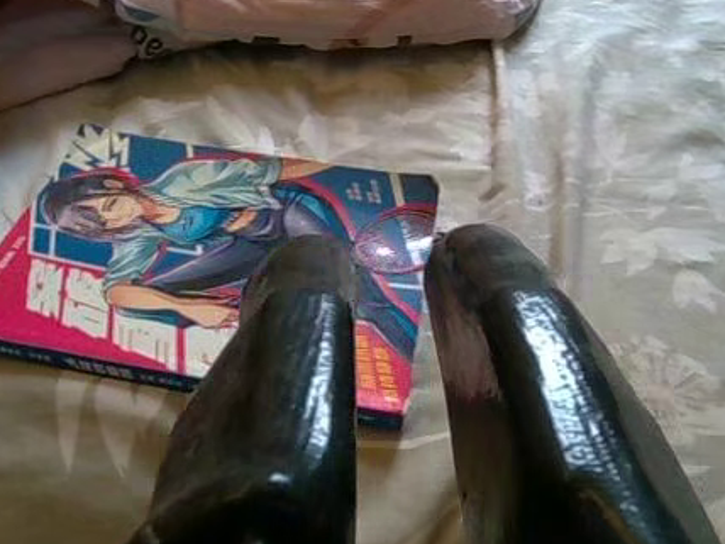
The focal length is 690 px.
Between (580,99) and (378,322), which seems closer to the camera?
(378,322)

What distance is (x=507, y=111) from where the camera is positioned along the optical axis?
1.491 feet

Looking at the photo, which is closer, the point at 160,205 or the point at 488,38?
the point at 160,205

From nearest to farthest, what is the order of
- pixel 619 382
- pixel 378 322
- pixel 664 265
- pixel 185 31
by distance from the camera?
pixel 619 382 < pixel 378 322 < pixel 664 265 < pixel 185 31

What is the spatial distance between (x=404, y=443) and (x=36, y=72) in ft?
1.056

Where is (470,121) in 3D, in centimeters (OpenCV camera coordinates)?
(7.0, -9.9, 44.4)

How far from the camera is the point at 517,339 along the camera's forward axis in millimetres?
67

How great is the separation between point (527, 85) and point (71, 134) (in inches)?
11.94

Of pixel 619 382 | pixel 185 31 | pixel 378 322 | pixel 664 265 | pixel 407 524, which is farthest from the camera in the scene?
pixel 185 31

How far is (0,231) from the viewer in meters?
0.350

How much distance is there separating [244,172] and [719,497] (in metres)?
0.276

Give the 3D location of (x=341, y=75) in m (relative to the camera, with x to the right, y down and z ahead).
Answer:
(-0.015, -0.136, 0.469)

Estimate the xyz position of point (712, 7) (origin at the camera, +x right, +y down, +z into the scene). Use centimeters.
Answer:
(31.3, -23.7, 59.6)

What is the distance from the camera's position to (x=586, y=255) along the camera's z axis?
368mm

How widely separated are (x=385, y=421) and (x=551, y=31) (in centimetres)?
38.7

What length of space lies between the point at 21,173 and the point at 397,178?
206mm

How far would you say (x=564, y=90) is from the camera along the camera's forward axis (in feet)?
1.566

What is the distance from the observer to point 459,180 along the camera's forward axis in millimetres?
401

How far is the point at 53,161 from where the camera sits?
388 mm

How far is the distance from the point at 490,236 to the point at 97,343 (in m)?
0.249

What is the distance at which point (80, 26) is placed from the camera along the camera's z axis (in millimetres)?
428

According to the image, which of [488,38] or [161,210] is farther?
[488,38]

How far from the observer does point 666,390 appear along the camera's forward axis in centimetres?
31.0
